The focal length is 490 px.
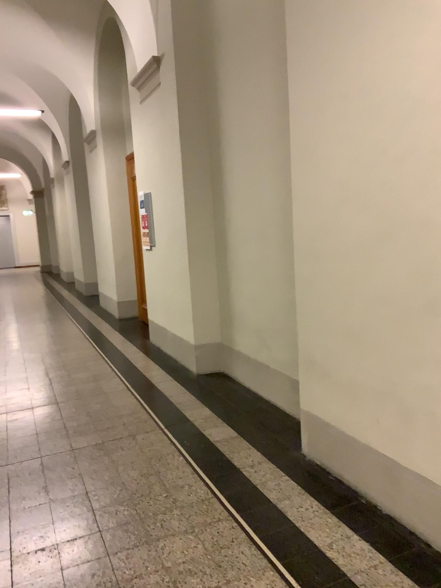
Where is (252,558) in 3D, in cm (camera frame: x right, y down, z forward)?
(14, 117, 211)

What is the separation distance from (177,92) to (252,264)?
5.98ft

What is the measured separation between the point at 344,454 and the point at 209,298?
228cm

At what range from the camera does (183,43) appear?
4.45 m

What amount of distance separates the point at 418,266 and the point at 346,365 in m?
0.74

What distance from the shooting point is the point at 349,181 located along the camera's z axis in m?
2.38

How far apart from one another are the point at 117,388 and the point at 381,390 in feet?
8.89

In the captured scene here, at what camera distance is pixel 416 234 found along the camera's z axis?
2004 mm

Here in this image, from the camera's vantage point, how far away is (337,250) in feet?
8.27

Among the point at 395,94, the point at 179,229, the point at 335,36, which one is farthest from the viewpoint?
the point at 179,229

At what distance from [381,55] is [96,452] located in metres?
2.75

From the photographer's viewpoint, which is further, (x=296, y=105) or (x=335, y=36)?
(x=296, y=105)

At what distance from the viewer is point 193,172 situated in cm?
453

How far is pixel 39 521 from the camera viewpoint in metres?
2.45

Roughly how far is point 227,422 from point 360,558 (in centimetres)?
159

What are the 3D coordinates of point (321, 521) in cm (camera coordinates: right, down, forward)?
(48, 110, 232)

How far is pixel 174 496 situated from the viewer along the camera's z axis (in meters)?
2.61

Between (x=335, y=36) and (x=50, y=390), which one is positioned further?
(x=50, y=390)

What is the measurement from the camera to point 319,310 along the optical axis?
2738 mm

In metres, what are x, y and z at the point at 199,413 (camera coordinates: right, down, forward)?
(-0.15, 0.96, 3.75)

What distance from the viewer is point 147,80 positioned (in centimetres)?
491

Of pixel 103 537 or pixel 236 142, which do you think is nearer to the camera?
pixel 103 537

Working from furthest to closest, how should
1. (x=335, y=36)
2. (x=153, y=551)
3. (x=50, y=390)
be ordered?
(x=50, y=390), (x=335, y=36), (x=153, y=551)
